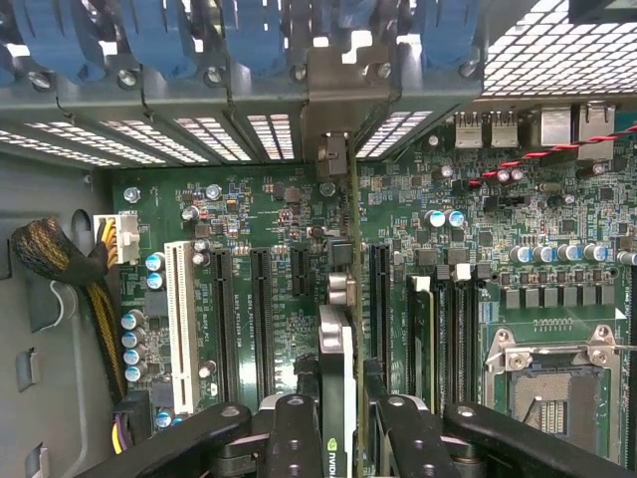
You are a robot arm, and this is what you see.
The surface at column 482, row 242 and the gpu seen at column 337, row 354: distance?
Approx. 11.9 cm.
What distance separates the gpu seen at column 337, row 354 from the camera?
Approx. 12.8 cm.
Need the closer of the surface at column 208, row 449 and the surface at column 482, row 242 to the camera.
The surface at column 208, row 449.
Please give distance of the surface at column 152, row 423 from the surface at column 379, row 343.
Approx. 12.6 cm.
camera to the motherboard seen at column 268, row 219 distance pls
Approx. 20.3 cm.
